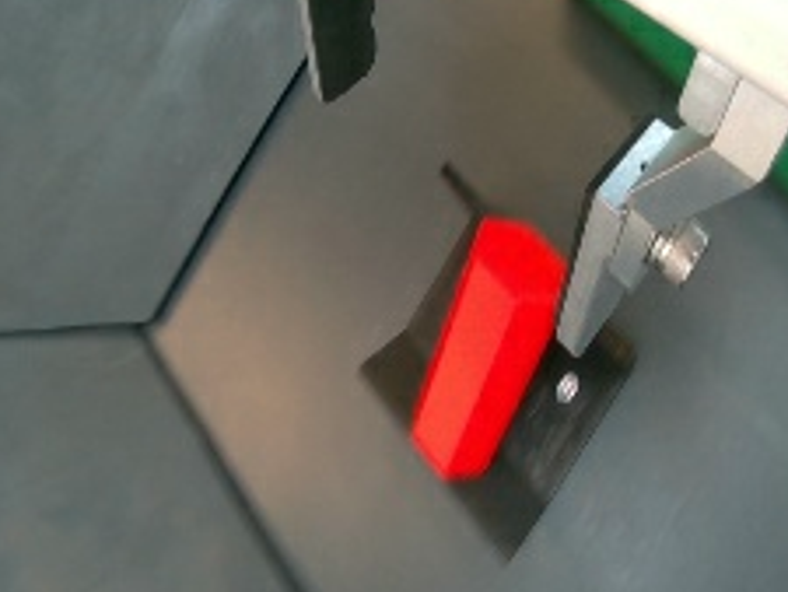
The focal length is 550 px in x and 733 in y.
[request] Judging by the image, how wide do you think the bright red hexagonal prism is? In cm, please. Number only. Don't guess: give "null" if it isn't shown.
[reply] 4.9
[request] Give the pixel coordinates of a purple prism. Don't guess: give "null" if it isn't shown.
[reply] null
